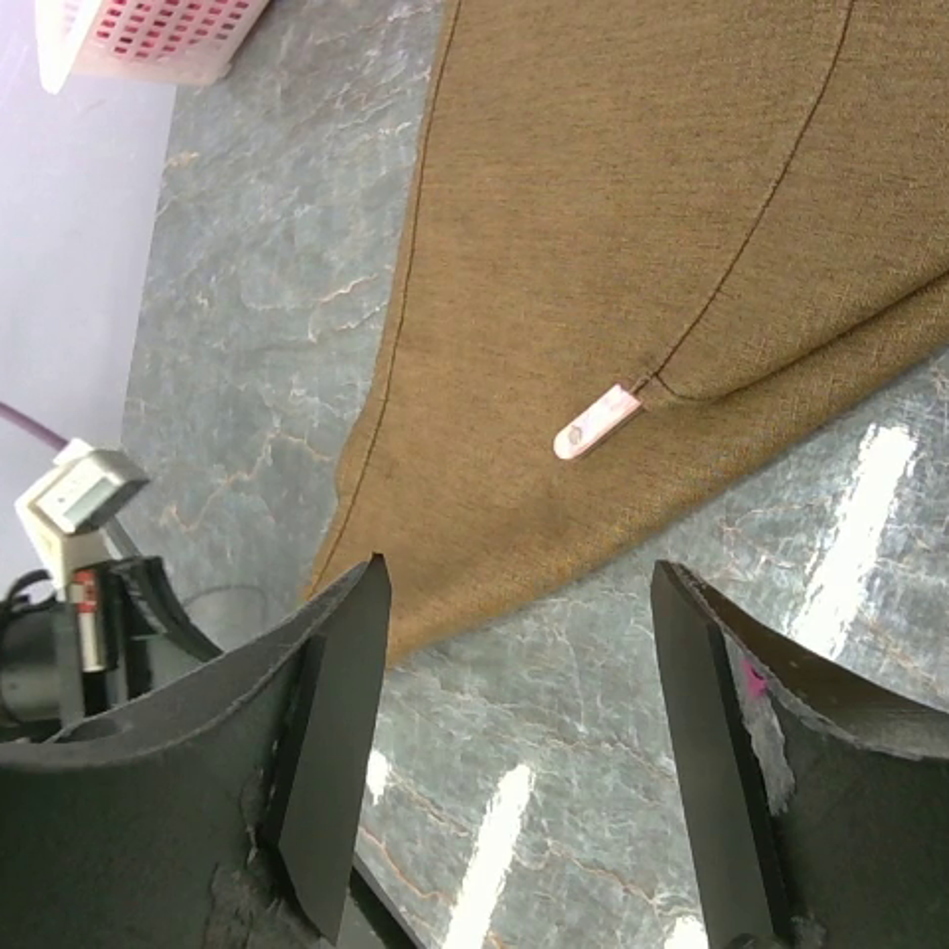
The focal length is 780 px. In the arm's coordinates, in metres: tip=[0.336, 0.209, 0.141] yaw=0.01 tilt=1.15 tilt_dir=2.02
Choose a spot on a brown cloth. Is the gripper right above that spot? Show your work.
Brown cloth: pixel (734, 208)
Where the gripper would land: (807, 571)
Gap right in the picture ≈ -0.016 m
Gap up in the picture ≈ 0.121 m
Picture right, in the arm's axes = (cos(yaw), sin(yaw)) = (cos(0.01), sin(0.01)) = (1.000, 0.010)
Picture up, in the arm's axes = (-sin(yaw), cos(yaw)) = (-0.010, 1.000)
Move = gap right × picture right + gap up × picture up = -0.016 × (1.000, 0.010) + 0.121 × (-0.010, 1.000) = (-0.017, 0.121) m
Goal = tip + move = (0.336, 0.209) + (-0.017, 0.121) = (0.319, 0.330) m
Length of the move = √((-0.017)² + 0.121²) = 0.122 m
Lined up (within 0.02 m)? 0.122 ≥ 0.02, so no
